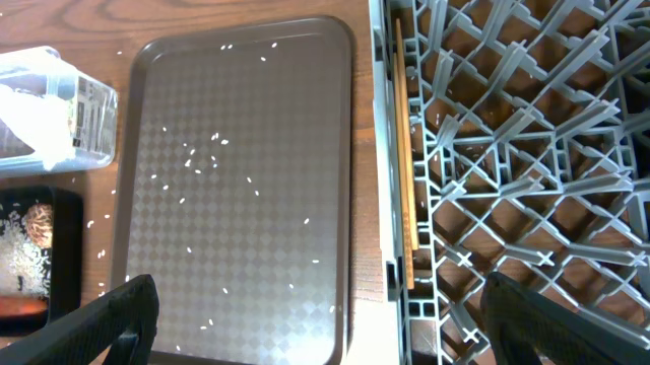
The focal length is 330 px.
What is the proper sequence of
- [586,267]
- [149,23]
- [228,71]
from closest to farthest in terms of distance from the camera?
[586,267], [228,71], [149,23]

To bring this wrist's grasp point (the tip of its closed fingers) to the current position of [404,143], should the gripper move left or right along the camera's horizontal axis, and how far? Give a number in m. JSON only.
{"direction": "right", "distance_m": 0.082}

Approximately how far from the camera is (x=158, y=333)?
38.9 centimetres

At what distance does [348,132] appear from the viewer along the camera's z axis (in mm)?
364

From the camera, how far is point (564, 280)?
0.296 metres

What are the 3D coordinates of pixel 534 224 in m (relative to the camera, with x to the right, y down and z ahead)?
(0.193, 0.039, 0.296)

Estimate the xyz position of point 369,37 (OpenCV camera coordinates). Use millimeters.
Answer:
(54, -165, 376)

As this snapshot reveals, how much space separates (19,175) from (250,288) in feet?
1.288

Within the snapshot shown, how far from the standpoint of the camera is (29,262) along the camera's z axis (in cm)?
44.8

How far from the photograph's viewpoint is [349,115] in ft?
1.201

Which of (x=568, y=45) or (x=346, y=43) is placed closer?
(x=568, y=45)

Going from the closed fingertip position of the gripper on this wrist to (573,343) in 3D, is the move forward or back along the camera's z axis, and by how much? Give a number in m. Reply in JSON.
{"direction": "back", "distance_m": 0.035}

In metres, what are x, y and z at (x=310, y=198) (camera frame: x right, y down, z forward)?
(-0.013, 0.019, 0.366)

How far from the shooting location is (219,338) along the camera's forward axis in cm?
36.9

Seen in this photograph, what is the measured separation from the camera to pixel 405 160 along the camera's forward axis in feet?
1.057

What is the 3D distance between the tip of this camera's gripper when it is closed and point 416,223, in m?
0.235

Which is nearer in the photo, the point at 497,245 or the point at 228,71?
the point at 497,245

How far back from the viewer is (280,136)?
0.384m

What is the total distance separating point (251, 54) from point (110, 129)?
0.700 ft

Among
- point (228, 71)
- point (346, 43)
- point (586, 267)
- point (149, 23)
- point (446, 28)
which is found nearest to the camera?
point (586, 267)

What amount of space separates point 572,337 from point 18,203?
63.0 centimetres

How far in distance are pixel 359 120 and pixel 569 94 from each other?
20.1 cm

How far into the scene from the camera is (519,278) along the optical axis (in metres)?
0.306

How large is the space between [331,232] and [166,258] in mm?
209

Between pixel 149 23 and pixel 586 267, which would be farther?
pixel 149 23

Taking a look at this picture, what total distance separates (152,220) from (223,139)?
5.40 inches

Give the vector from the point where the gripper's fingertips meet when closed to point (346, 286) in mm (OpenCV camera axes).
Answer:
(26, 75, 247)
